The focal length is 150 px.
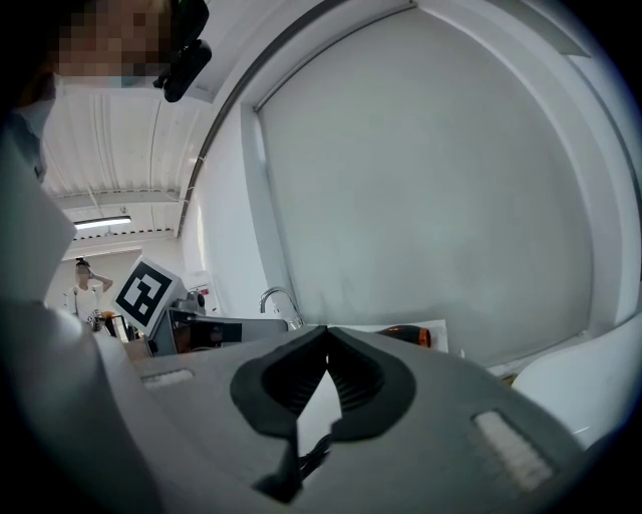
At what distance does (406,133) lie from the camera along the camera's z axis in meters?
0.469

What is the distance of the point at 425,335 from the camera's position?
12.01 inches

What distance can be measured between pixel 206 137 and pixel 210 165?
0.354 meters

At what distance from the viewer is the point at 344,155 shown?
63.9 centimetres

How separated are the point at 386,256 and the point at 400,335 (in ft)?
1.067

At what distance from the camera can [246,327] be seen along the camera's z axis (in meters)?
0.136

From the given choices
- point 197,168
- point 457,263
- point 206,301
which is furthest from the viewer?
point 197,168

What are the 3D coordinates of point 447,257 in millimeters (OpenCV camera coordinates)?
(449, 11, 454)

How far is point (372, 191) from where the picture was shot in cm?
59.0

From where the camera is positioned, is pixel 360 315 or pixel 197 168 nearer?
pixel 360 315

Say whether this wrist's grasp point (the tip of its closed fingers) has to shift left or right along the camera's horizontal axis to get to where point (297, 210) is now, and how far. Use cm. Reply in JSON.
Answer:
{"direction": "left", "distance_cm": 13.8}

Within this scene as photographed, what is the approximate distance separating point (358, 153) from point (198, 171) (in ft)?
7.774

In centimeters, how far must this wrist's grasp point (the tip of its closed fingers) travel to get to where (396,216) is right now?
56.7

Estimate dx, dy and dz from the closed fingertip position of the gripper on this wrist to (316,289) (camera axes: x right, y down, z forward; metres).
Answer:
(-0.028, 0.140, 0.708)

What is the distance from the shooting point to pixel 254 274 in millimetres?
880

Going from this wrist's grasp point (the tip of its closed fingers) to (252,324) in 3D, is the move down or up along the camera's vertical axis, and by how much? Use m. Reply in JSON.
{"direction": "down", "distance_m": 0.020}

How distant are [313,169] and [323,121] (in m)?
0.286

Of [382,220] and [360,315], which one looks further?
[360,315]

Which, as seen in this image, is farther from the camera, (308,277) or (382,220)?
(308,277)

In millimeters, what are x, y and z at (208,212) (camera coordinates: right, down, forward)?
(-1233, -452, 1372)

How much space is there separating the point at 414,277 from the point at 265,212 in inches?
35.10

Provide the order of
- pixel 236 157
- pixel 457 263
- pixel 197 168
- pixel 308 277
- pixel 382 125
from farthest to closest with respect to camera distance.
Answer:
pixel 197 168
pixel 236 157
pixel 308 277
pixel 382 125
pixel 457 263

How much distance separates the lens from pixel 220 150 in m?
1.129

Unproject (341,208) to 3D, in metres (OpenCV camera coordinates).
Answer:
(0.087, -0.213, 0.681)

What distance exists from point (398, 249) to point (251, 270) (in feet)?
2.716

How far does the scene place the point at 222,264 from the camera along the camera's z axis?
1.208 meters

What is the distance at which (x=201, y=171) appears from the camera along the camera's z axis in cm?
157.7
